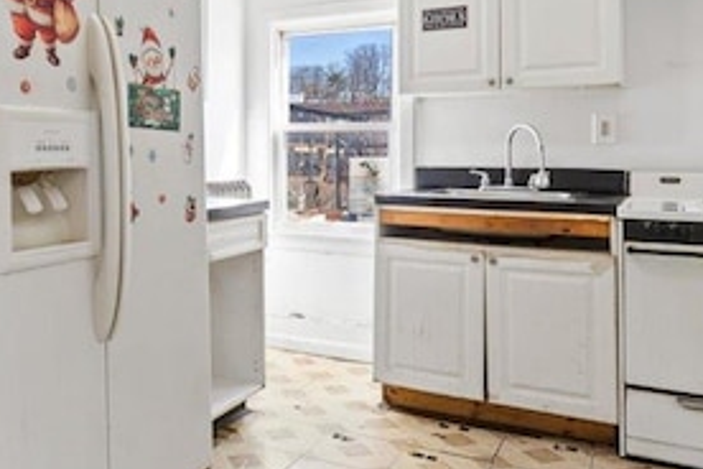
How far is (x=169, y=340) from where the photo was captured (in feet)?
7.14

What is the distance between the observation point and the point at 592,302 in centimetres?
315

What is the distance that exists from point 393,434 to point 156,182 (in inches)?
64.8

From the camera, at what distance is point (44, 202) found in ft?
5.76

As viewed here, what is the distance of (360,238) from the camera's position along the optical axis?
425 centimetres

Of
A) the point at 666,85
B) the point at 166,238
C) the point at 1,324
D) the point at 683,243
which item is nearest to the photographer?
the point at 1,324

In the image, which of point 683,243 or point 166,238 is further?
point 683,243

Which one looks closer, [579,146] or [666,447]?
[666,447]

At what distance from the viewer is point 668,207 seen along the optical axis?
308 centimetres

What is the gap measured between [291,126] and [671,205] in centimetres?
205

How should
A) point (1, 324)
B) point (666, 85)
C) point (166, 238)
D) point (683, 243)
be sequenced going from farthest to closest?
point (666, 85) → point (683, 243) → point (166, 238) → point (1, 324)

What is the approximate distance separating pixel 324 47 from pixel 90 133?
2.70 m

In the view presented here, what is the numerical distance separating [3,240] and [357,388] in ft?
8.06

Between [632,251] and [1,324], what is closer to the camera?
[1,324]

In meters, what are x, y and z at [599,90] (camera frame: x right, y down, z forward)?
(1.10, -0.68, 3.73)

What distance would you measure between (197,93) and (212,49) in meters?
1.88

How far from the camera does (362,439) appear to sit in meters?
3.15

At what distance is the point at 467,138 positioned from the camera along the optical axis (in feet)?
13.1

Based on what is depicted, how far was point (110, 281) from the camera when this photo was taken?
184 cm

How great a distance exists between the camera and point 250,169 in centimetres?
443

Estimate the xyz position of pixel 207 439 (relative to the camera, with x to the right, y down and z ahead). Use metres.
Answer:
(-0.47, 0.64, 2.42)

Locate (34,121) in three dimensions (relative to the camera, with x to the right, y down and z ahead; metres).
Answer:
(-0.73, -0.26, 1.61)

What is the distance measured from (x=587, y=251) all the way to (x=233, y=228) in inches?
53.5
